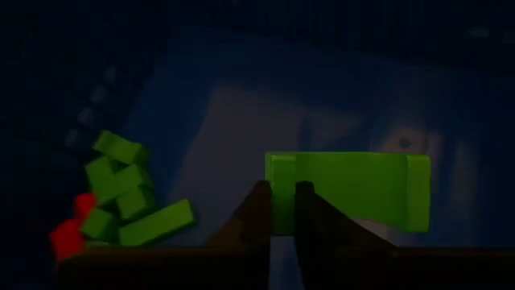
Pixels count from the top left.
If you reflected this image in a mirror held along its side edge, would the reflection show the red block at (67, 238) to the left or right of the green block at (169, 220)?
right
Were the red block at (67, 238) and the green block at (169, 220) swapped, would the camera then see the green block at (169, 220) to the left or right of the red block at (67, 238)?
left
